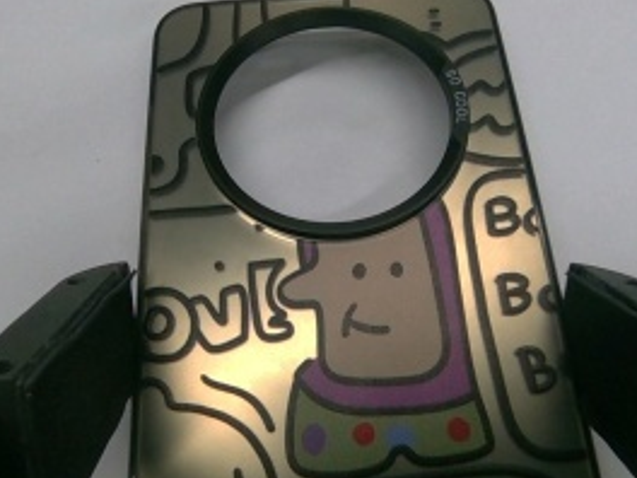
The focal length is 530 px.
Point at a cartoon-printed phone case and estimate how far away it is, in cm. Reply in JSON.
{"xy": [358, 423], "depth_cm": 8.1}
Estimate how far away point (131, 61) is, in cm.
13.4
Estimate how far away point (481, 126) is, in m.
0.10
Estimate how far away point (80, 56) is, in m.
0.14
